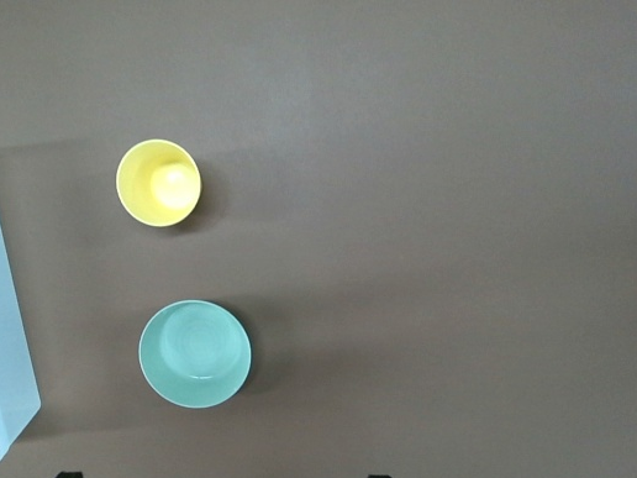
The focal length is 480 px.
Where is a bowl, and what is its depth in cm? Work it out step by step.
Pixel: (195, 348)
Edges: (140, 354), (251, 354)
Apparent size = 251 − 140 = 111 px
True size ≈ 12.3 cm
Distance from the camera = focal length × true size ÷ apparent size = 480 × 12.3 ÷ 111 = 53.2 cm
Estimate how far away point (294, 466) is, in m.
0.585
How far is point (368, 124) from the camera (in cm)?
49.6
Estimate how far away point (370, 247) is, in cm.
52.5
